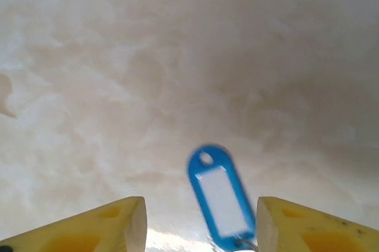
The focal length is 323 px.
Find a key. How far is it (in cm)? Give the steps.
Position in the image: (220, 198)
Opposite edges: (207, 223), (251, 206)
Size in pixels = √((251 - 207)² + (223 - 206)²) = 47 px
Actual size ≈ 2.2 cm
Depth = focal length × actual size / size in pixels = 323 × 2.2 / 47 = 15.1 cm
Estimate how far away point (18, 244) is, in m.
0.065
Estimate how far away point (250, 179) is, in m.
0.144
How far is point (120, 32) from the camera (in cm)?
16.5
